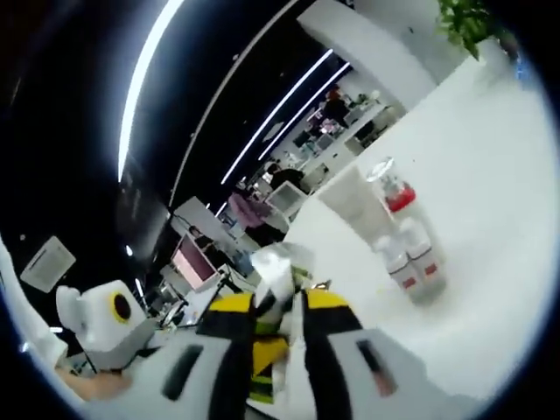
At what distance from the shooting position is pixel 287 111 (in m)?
4.696

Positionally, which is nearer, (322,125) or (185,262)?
(185,262)

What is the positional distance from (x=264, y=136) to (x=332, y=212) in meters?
4.756

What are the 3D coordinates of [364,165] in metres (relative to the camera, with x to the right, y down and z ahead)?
(0.402, -0.203, 0.776)

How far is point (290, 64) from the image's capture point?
9.661 ft

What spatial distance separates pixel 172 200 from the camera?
13.693ft

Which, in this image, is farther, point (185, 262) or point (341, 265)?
point (185, 262)

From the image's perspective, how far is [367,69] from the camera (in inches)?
68.96

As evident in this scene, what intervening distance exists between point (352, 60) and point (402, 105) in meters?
0.978

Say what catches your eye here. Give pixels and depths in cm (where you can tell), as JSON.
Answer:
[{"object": "clear cap", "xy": [394, 192]}, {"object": "white tube", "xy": [399, 262], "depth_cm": 15.1}]

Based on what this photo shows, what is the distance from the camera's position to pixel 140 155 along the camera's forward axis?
2151 mm

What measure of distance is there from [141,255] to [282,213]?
80.02 inches

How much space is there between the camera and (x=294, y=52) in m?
2.648

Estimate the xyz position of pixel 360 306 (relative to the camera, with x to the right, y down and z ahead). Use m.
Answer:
(0.132, 0.158, 0.245)

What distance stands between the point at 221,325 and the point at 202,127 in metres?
3.674

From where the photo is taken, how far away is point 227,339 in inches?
2.33

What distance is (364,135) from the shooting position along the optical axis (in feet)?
8.890

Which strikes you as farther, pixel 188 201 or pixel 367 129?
pixel 188 201
